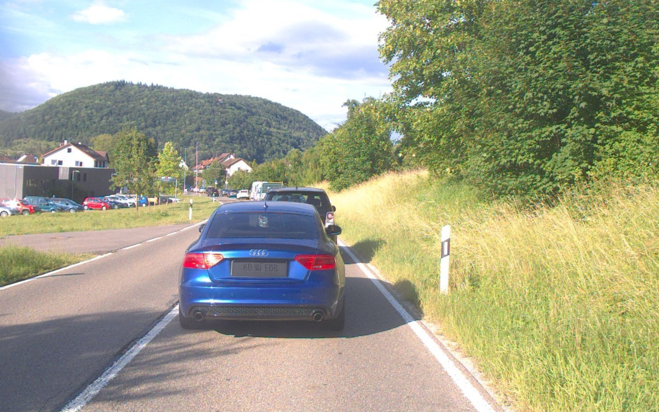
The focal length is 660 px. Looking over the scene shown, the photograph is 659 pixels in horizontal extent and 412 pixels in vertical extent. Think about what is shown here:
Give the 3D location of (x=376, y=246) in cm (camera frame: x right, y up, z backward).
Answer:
(115, -95, -1618)

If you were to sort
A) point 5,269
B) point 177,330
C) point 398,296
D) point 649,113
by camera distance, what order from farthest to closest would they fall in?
point 649,113 > point 5,269 > point 398,296 > point 177,330

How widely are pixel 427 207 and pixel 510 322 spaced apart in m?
18.5

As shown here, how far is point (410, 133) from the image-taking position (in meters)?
28.6

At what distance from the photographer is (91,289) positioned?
32.9 feet

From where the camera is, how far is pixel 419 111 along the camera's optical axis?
932 inches

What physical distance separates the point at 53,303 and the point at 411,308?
481 cm

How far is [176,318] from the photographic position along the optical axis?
26.0 feet

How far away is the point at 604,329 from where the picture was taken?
6342 mm

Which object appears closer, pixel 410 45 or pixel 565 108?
pixel 565 108

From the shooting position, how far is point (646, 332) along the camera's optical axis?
6.33 metres

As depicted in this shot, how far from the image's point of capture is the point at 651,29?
53.3ft

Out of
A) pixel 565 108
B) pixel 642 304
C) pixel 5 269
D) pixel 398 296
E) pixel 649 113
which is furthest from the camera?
pixel 565 108

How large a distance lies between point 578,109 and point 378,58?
11805 mm

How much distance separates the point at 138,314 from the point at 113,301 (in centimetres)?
102

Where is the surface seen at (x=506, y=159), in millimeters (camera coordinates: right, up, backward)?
(4648, 1164, -17377)

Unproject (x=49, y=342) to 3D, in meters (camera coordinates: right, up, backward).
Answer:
(-2.79, -1.30, -6.57)

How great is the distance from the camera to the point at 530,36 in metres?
16.7

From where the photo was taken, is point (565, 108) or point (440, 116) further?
point (440, 116)

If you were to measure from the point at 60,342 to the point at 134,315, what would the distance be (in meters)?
1.65

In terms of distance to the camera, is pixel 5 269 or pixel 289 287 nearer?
pixel 289 287

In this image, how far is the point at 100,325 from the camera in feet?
24.4

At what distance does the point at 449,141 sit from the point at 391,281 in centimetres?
1548
